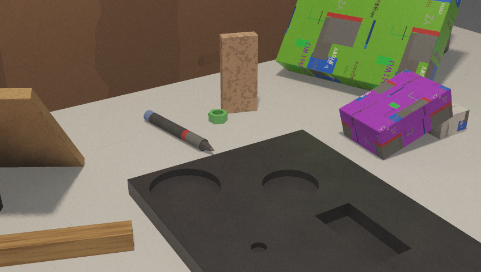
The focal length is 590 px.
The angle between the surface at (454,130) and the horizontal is 90°.
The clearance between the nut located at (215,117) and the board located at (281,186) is 6.9 centimetres.
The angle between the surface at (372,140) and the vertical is 17°.
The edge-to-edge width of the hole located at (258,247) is 1.0 centimetres.
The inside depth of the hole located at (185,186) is 0.6 centimetres.
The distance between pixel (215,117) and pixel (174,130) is 4.5 centimetres.
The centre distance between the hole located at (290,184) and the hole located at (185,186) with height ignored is 7.7 centimetres.
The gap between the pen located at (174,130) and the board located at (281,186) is 1.9 centimetres.
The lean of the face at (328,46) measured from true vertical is 36°.
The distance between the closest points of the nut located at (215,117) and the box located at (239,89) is 0.5 centimetres.
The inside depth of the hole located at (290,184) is 0.6 centimetres.
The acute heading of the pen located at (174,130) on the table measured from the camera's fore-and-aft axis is 43°.
